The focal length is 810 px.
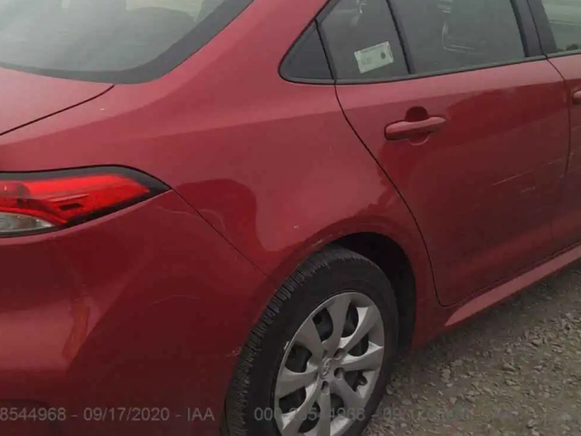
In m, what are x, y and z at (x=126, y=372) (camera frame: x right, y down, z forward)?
(-0.39, 0.37, 1.89)

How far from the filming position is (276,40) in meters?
2.17

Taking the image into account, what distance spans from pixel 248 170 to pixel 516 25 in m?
1.40

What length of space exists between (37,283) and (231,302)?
0.48m

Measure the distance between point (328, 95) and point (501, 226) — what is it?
966 millimetres

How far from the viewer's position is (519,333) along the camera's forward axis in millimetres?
3343

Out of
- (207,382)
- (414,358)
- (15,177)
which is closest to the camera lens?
(15,177)

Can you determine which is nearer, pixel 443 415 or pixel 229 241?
pixel 229 241

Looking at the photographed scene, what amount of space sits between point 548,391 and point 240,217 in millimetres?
1570

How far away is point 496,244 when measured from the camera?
9.49 ft

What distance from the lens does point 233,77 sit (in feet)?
6.75

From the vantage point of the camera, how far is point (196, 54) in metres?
2.06

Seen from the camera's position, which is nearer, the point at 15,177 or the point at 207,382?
the point at 15,177

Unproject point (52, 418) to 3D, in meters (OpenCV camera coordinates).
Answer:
(-0.55, 0.46, 1.85)

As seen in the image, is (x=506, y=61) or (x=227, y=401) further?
(x=506, y=61)

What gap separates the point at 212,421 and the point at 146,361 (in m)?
0.33

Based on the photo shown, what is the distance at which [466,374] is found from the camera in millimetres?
3063

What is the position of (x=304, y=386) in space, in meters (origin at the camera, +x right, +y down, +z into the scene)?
(0.04, 0.48, 2.33)

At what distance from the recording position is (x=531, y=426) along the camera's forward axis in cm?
279

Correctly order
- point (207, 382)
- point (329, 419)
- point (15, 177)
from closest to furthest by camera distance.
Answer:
point (15, 177)
point (207, 382)
point (329, 419)

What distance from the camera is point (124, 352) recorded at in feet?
6.13

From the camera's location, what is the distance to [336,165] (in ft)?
7.24

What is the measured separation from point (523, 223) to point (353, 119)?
1024 mm
